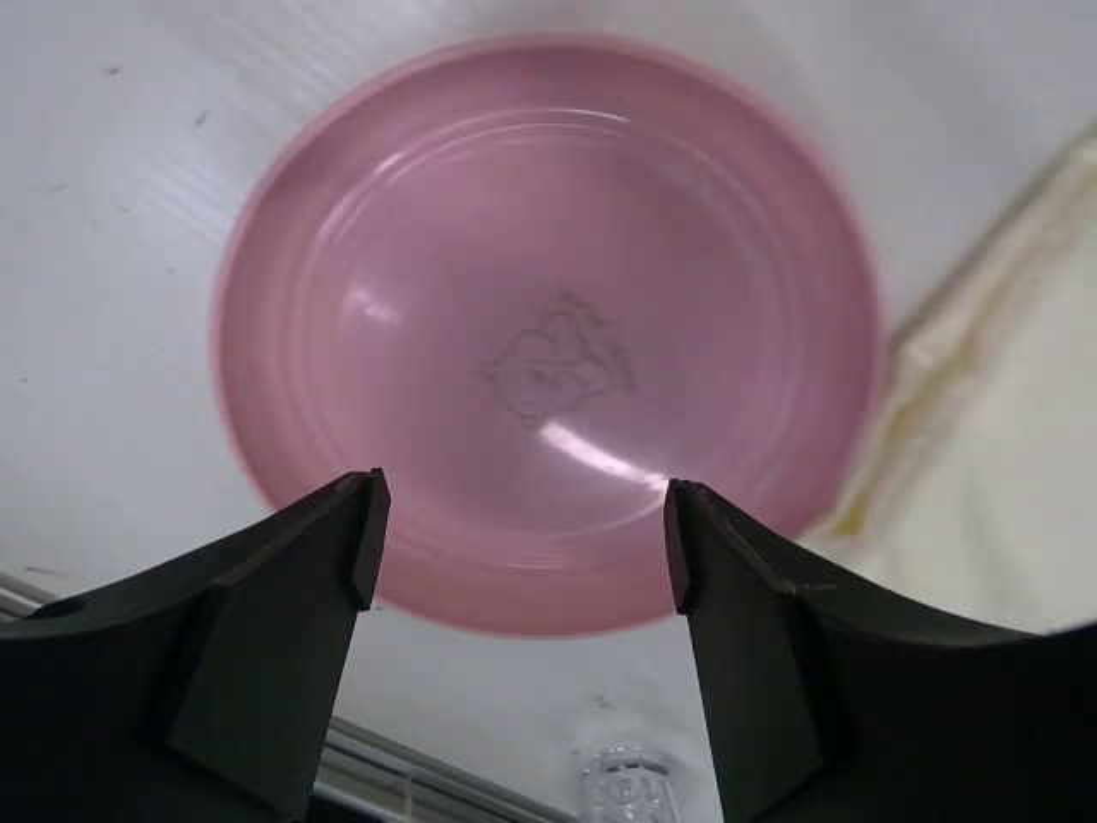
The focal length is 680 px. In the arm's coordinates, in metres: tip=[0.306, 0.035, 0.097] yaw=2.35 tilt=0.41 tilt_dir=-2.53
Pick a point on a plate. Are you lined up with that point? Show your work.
Plate: pixel (549, 326)
Going straight down, the gripper lands at: (514, 353)
Offset right in the image: about 0.012 m
Offset up in the image: about 0.009 m
Image right, in the arm's axes = (cos(yaw), sin(yaw)) = (cos(2.35), sin(2.35)) = (-0.703, 0.711)
Image up, in the arm's axes = (-sin(yaw), cos(yaw)) = (-0.711, -0.703)
Move = offset right * image right + offset up * image up = 0.012 * (-0.703, 0.711) + 0.009 * (-0.711, -0.703) = (-0.015, 0.002) m
Target = tip + move = (0.306, 0.035) + (-0.015, 0.002) = (0.291, 0.037) m
Distance to move = sqrt((-0.015)^2 + 0.002^2) = 0.015 m
Lined up (within 0.02 m)? 0.015 < 0.02, so yes
